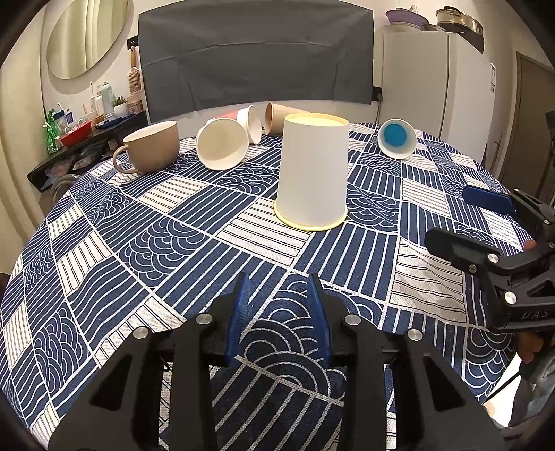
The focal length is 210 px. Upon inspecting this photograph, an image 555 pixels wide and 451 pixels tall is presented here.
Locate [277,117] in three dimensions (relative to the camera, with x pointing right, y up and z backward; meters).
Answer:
(0.001, 0.208, -0.373)

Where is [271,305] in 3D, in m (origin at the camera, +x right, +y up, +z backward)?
(-0.004, -0.051, -0.132)

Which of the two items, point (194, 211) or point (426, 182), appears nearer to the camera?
point (194, 211)

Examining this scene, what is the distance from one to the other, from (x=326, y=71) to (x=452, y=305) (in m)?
1.098

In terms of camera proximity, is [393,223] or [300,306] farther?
[393,223]

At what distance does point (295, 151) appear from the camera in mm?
157

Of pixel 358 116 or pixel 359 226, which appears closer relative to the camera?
pixel 359 226

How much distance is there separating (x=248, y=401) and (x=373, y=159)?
1.191 feet

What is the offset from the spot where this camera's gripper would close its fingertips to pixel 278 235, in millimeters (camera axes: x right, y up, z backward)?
(2, 26, -53)

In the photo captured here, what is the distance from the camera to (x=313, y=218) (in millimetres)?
182

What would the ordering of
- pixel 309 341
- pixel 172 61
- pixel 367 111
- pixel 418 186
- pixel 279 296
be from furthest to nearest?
pixel 367 111 → pixel 172 61 → pixel 418 186 → pixel 279 296 → pixel 309 341

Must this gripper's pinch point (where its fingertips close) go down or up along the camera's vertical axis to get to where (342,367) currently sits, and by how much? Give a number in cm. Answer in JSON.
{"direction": "down", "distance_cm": 4.4}

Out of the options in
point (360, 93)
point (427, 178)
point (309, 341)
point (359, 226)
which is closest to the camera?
point (309, 341)

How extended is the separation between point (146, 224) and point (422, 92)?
1119 millimetres

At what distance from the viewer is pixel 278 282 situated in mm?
146

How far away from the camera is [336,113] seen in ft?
3.234

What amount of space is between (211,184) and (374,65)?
46.60 inches

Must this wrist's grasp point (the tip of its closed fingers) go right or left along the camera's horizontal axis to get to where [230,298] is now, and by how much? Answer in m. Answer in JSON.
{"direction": "left", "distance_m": 0.021}

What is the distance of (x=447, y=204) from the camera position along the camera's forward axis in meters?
0.221

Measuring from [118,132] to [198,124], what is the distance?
1.331 ft

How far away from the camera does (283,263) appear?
0.160 metres

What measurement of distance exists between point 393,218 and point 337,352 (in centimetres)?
17.5

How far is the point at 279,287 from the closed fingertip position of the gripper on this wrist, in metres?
0.015

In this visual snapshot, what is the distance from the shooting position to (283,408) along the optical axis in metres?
0.080

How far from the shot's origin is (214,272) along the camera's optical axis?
153 millimetres

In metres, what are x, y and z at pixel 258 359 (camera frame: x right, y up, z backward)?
(-0.010, -0.075, -0.103)

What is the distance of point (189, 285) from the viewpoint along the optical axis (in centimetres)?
14.3
